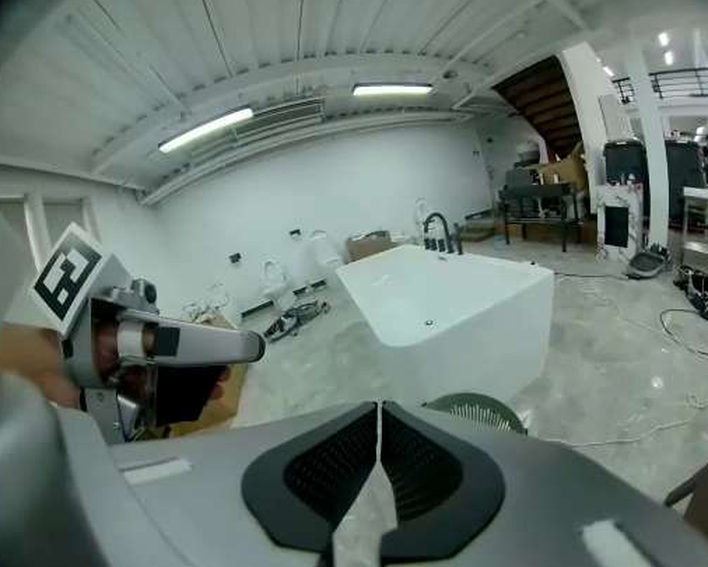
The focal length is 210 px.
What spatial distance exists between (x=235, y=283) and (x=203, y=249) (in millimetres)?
790

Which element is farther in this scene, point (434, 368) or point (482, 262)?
point (482, 262)

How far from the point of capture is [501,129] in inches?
140.93

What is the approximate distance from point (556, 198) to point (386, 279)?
8.986 feet

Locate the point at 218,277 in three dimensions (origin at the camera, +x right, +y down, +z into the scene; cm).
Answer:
(-231.6, -12.2, 340.0)

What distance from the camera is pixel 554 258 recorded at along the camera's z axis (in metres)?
1.766

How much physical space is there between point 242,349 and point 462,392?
701 mm

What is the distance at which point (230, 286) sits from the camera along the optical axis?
3.469m

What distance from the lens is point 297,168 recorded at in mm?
3321

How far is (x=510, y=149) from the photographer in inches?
141.72

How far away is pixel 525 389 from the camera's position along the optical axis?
0.720 meters

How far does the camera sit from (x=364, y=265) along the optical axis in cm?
183.5

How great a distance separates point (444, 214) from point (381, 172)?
59.12 inches

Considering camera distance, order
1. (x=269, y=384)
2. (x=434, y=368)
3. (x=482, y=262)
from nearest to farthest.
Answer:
(x=434, y=368) → (x=482, y=262) → (x=269, y=384)

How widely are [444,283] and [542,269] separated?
2.241ft

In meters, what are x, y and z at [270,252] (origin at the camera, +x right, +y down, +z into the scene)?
(-1.399, -0.522, 3.502)

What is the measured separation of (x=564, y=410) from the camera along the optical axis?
1.726 feet

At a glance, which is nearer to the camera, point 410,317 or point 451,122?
point 410,317

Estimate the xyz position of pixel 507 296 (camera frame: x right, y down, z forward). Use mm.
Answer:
(504, 35, 589)

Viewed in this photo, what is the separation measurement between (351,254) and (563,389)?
10.010 ft

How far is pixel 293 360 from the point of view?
5.702 ft

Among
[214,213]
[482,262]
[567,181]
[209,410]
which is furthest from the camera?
[214,213]

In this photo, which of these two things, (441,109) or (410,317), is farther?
(441,109)
